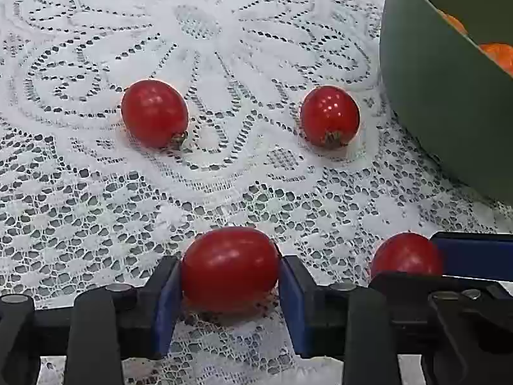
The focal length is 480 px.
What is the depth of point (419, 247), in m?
0.175
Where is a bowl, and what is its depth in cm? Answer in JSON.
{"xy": [510, 127], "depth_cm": 18.5}
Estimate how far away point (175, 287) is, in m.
0.130
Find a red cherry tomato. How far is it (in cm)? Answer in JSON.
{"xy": [230, 270], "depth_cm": 15.0}
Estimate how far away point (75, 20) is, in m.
0.259
